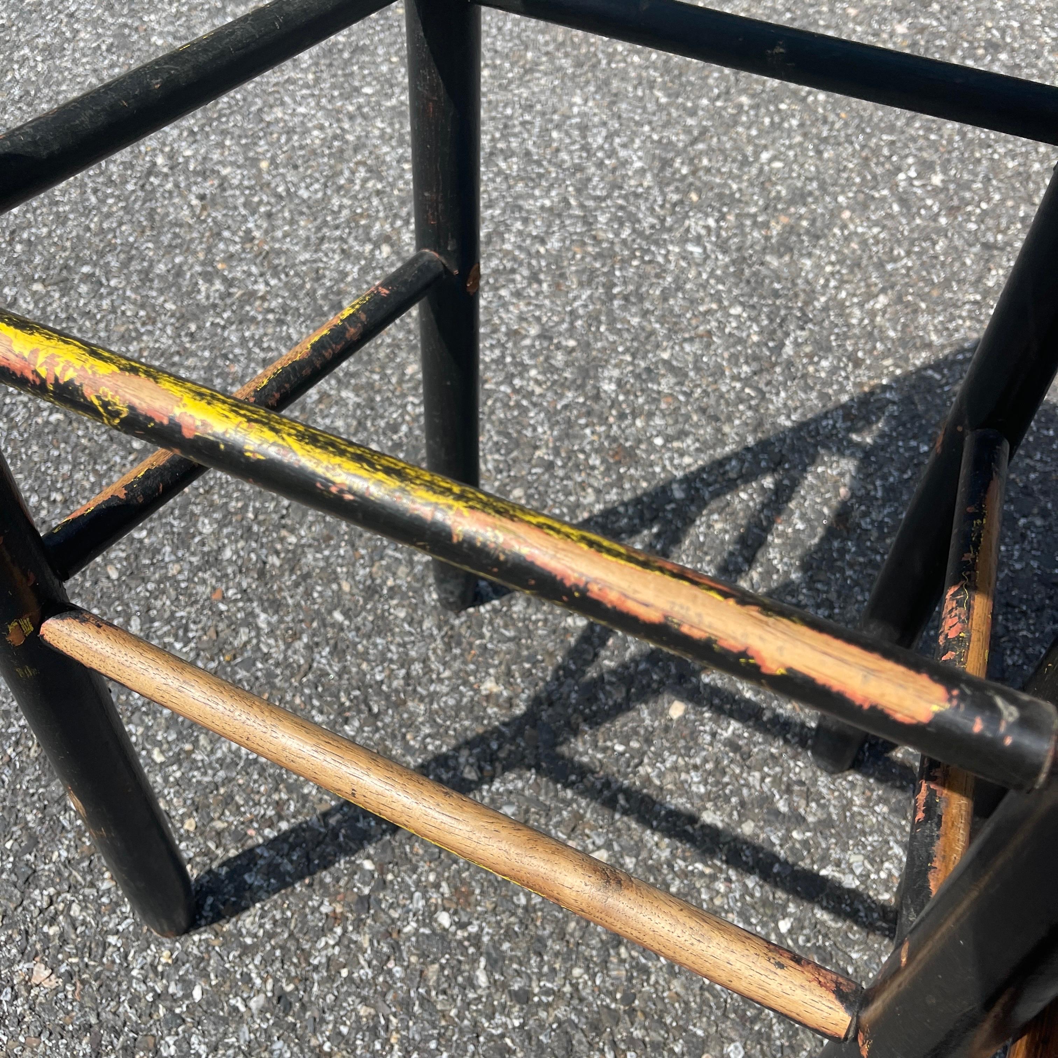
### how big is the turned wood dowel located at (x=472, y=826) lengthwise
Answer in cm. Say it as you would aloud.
Thirty-four centimetres.

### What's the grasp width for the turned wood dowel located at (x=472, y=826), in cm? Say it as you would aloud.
Two centimetres.

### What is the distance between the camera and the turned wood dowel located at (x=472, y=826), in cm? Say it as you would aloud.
Fifty-nine centimetres.

